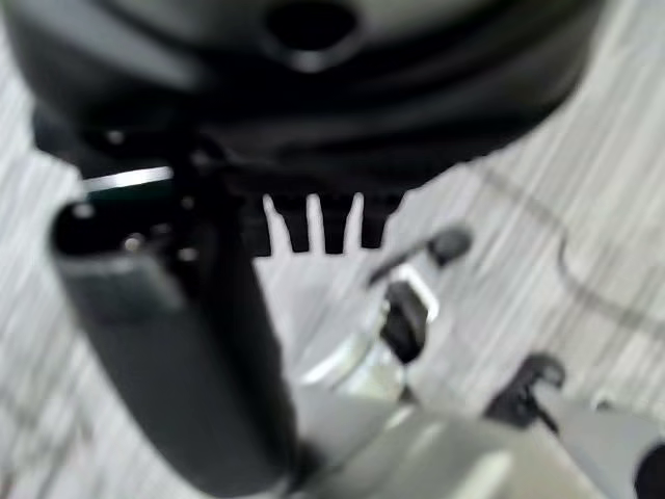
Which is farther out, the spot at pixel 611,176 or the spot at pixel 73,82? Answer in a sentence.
It's the spot at pixel 611,176.
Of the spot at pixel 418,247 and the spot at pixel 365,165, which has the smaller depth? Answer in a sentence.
That would be the spot at pixel 365,165.
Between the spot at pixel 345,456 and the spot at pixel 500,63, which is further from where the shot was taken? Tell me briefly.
The spot at pixel 345,456, by depth.
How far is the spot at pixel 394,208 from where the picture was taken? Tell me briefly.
Approximately 121 mm.
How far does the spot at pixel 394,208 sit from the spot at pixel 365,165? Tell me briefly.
Best guess: 59 mm.
